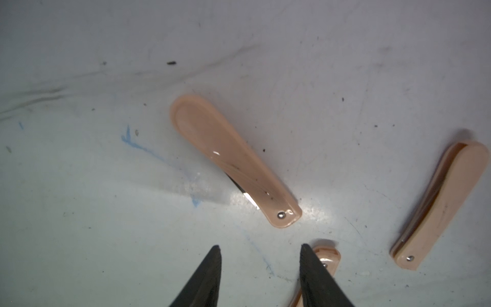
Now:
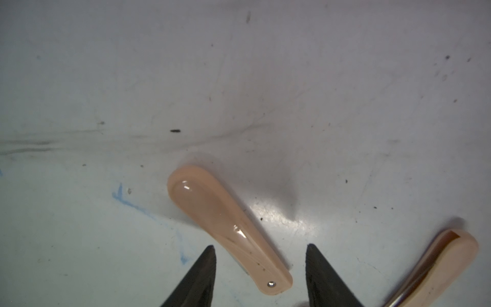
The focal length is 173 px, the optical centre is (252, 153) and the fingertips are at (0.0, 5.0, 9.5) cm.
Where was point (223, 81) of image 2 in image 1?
[210, 3]
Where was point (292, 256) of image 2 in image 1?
[299, 190]
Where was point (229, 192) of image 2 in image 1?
[229, 122]
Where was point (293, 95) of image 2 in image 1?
[279, 10]
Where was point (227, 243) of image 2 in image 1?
[232, 171]
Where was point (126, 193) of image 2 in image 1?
[134, 134]
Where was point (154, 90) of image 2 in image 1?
[147, 22]
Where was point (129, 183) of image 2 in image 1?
[136, 124]
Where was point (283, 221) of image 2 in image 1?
[285, 150]
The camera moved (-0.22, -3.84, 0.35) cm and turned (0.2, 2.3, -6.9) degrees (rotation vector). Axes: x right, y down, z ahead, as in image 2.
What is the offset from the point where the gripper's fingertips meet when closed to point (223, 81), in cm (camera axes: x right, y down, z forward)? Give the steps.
Match in image 1: (210, 3)
Lens distortion: small
Corrected for the turn = (210, 3) rotated by (-0.2, -2.3, 6.9) degrees = (221, -2)
Shift in y = -2 − 81 = -83 px
Pixels from centre = -2 − 153 = -155 px
Depth = (focal length × move down − pixels from centre × move ahead) / shift = (173 × (-3.84) − (-155) × 0.35) / (-83) = (-664.32 − (-54.25)) / (-83) = -610.07 / (-83) = 7.4 cm
Right of the camera ≈ -1.2 cm
Down from the camera ≈ -2.9 cm
Offset = (right, down, depth) − fingertips = (-1.2, -2.9, 7.4) − (0.0, 5.0, 9.5) = (-1.2, -7.9, -2.1) cm
If I closed now, would that point be between the fingertips? no
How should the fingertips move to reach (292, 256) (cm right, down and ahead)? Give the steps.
Match in image 1: (299, 190)
Lens distortion: small
Corrected for the turn = (299, 190) rotated by (-0.2, -2.3, 6.9) degrees = (287, 195)
Shift in y = 195 − 256 = -61 px
Pixels from centre = 195 − 153 = 42 px
Depth = (focal length × move down − pixels from centre × move ahead) / shift = (173 × (-3.84) − 42 × 0.35) / (-61) = (-664.32 − 14.7) / (-61) = -679.02 / (-61) = 11.1 cm
Right of the camera ≈ 2.6 cm
Down from the camera ≈ 6.2 cm
Offset = (right, down, depth) − fingertips = (2.6, 6.2, 11.1) − (0.0, 5.0, 9.5) = (2.6, 1.2, 1.6) cm
If I closed now, would that point be between the fingertips? maybe
